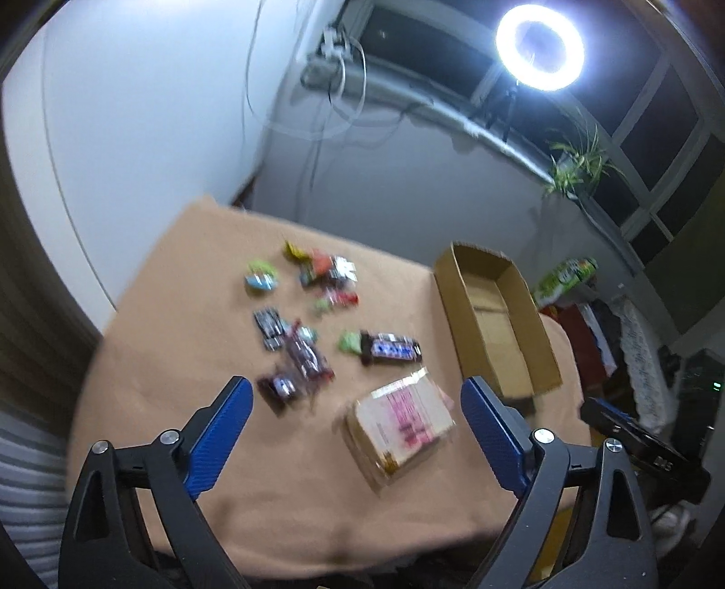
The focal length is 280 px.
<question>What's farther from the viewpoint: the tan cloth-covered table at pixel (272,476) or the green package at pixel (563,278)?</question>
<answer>The green package.</answer>
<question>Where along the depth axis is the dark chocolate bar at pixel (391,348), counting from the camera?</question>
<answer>The camera is 32.6 centimetres from the dark chocolate bar at pixel (391,348).</answer>
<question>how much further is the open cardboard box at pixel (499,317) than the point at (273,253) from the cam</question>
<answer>8.8 centimetres farther.</answer>
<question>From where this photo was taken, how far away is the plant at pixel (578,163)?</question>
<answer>Roughly 55.4 centimetres.</answer>
